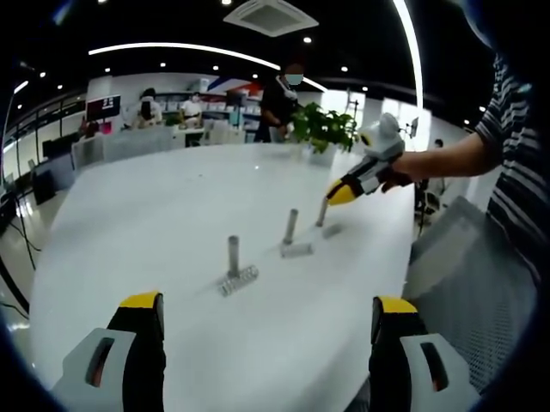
Work out how far the surface at (318, 93) is from the camera's viewpoint.
(1) 438.5cm
(2) 277.6cm
-> 1
Let me know the depth of the surface at (340, 124).
(1) 77.8cm
(2) 50.9cm
(3) 181.6cm
(4) 118.9cm
-> 1
More than 40cm between the camera and the surface at (283, 297)?
(1) Yes
(2) No
-> 2
Distance of the surface at (118, 217) from the lens?
(1) 6.0cm
(2) 27.9cm
(3) 10.0cm
(4) 16.7cm
-> 2
In this picture, how far from the camera is the surface at (347, 138)?
(1) 45.5cm
(2) 25.4cm
(3) 81.4cm
(4) 14.2cm
-> 3
What's the distance to the surface at (183, 209) from the camera position?
(1) 34.7cm
(2) 67.9cm
-> 1
